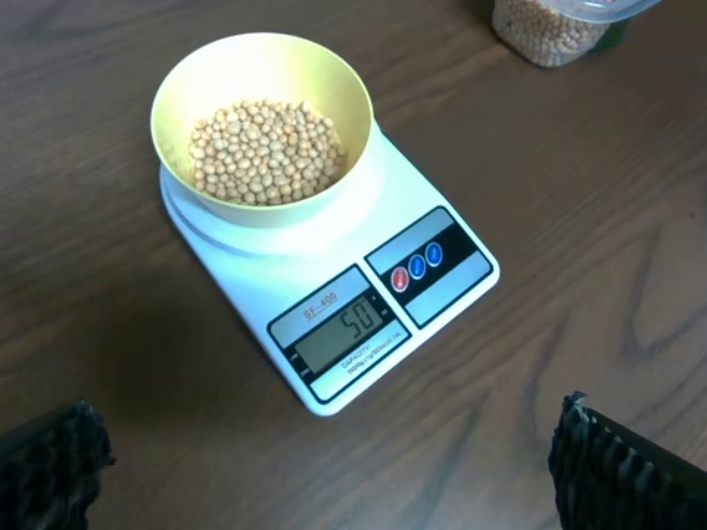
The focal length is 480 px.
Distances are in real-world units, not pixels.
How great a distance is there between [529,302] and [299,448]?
0.174 metres

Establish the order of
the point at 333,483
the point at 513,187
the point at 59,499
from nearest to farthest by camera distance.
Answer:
the point at 59,499, the point at 333,483, the point at 513,187

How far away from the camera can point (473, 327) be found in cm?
30.8

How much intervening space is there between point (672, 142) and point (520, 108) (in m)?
0.127

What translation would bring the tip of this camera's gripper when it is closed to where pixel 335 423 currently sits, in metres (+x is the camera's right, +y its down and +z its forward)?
(-0.006, 0.056, 0.177)

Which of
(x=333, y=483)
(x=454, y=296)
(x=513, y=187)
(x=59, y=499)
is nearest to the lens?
(x=59, y=499)

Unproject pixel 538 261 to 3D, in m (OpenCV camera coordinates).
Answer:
(0.127, -0.003, 0.335)

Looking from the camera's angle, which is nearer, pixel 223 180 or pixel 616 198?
pixel 223 180

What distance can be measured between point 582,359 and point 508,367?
1.96 inches

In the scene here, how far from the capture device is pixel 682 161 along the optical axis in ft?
1.280

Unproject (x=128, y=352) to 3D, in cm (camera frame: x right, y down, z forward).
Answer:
(-13.2, 5.1, 27.5)

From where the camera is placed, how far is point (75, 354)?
0.270m

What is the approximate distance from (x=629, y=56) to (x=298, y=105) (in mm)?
324

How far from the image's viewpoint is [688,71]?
0.438 m

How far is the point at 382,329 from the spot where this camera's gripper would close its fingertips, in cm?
18.8

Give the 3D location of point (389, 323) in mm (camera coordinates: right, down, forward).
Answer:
(21, 34, 284)

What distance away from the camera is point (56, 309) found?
0.918 feet

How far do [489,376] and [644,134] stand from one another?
0.254 m

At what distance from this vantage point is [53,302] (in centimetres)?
28.1

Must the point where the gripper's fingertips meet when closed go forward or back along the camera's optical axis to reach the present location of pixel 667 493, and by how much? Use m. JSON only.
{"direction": "back", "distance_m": 0.025}

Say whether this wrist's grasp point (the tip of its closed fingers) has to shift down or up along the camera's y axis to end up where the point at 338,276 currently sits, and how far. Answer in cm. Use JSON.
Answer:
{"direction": "up", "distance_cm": 2.7}

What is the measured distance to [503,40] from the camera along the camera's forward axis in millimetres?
426

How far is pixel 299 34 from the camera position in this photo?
15.78 inches

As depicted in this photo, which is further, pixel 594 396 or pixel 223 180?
pixel 594 396

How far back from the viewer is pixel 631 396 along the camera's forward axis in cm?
30.2

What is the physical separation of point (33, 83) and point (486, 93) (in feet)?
1.162
